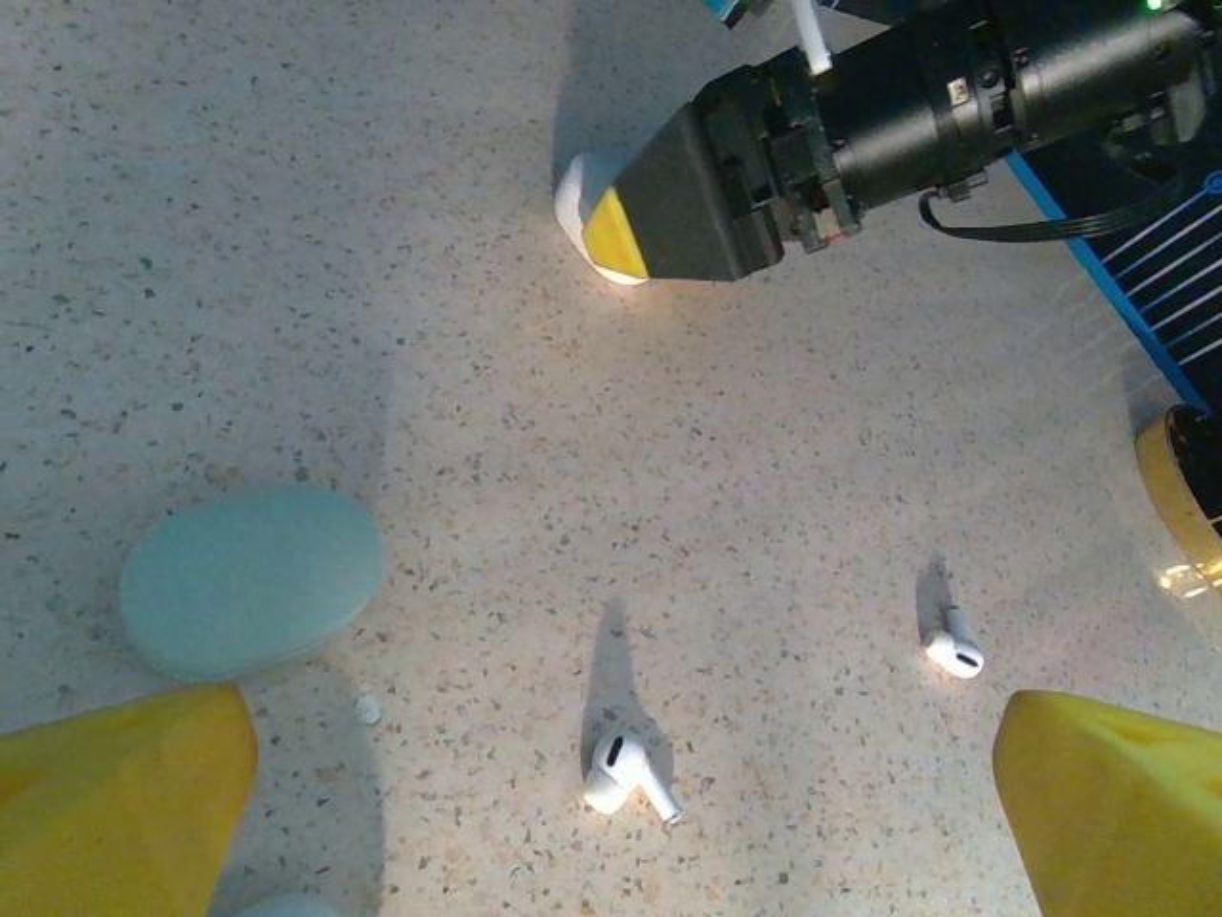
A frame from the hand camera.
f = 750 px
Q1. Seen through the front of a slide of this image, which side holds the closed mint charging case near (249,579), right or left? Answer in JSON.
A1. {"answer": "left"}

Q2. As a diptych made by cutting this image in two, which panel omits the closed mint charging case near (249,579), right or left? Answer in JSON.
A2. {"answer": "right"}

